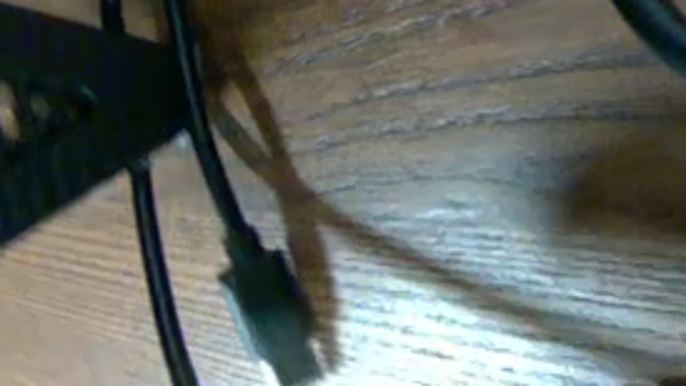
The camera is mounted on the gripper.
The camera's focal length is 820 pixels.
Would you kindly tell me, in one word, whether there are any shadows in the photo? Yes
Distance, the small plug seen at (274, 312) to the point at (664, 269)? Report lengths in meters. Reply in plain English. Best guess: 0.069 m.
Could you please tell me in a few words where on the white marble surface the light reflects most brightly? It's wood-grained, not marble; toward the bottom.
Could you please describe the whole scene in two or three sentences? A wood-grain surface fills the view, with dark cables running across it and one ending in a blurry connector near the bottom. A black object with openings in it juts in from the left edge. Bright light reflects off the lower part of the surface, and soft brown shadows fall across it.
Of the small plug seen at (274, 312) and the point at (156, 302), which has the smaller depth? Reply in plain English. I'd say the small plug seen at (274, 312).
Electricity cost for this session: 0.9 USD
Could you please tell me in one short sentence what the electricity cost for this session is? The electricity cost for this session is 0.9 USD.
